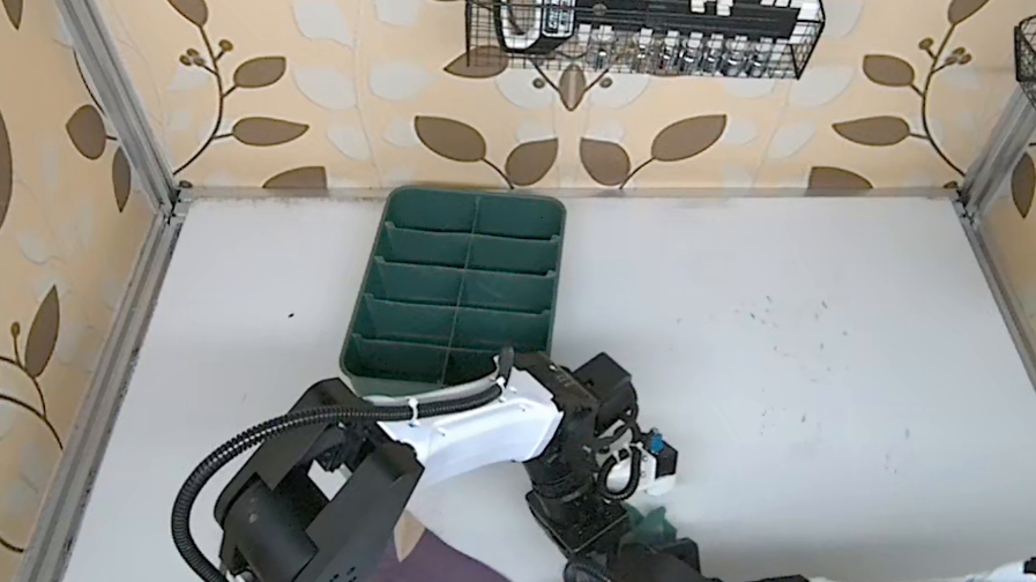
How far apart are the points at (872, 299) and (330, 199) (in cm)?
75.8
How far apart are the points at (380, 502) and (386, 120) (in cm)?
75.3
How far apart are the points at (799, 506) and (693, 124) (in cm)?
52.3
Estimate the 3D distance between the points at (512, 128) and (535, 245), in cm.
19.2
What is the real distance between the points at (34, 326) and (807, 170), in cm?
102.8
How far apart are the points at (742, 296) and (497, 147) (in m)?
0.40
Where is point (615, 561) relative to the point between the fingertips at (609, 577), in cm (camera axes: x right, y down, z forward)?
0.4, -2.2, -1.6
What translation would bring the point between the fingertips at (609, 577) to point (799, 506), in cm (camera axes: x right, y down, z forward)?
21.3, -5.5, 6.3
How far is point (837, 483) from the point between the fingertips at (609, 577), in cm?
28.7
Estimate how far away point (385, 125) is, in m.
1.17
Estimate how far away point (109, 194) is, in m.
1.15
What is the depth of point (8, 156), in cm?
91.7
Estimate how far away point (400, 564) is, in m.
0.88
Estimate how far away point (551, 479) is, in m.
0.76
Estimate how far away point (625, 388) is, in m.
0.79
